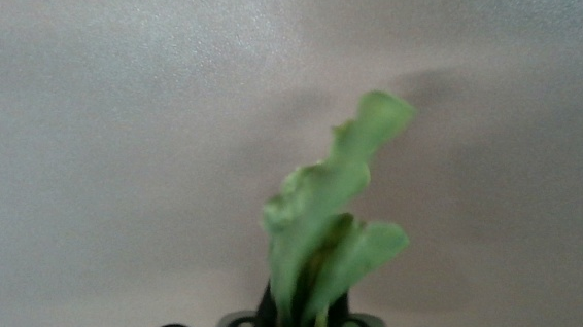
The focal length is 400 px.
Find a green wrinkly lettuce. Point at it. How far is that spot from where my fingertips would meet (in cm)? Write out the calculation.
Where the fingertips would meet: at (307, 309), depth ≈ 16.4 cm
Green wrinkly lettuce: at (323, 249), depth ≈ 14.0 cm
Forward = object depth - fingertip depth = 14.0 - 16.4 = -2.4 cm
Right of the fingertips ≈ 0.7 cm
Down from the fingertips ≈ -3.0 cm
Straight-line distance = sqrt(forward^2 + right^2 + down^2) = sqrt((-2.4)^2 + 0.7^2 + (-3.0)^2) = 3.9 cm
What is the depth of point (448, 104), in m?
0.183
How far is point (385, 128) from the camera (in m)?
0.180
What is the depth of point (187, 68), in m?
0.184
